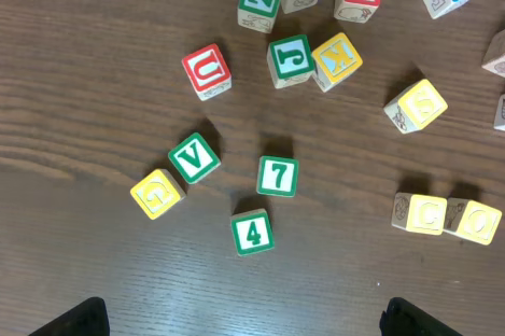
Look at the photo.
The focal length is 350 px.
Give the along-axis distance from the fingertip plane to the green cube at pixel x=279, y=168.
186 millimeters more.
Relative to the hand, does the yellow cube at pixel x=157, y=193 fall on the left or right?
The yellow cube at pixel x=157, y=193? left.
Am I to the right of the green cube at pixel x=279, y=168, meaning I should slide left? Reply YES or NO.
NO
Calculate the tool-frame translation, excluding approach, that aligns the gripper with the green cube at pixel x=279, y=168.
The in-plane displacement from the gripper axis to the green cube at pixel x=279, y=168 amounts to 29 millimeters to the right and 31 millimeters down.
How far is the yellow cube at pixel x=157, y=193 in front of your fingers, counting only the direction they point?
The yellow cube at pixel x=157, y=193: 178 millimeters.
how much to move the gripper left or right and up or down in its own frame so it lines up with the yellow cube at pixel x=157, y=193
Shift 67 millimeters to the left and 49 millimeters down.
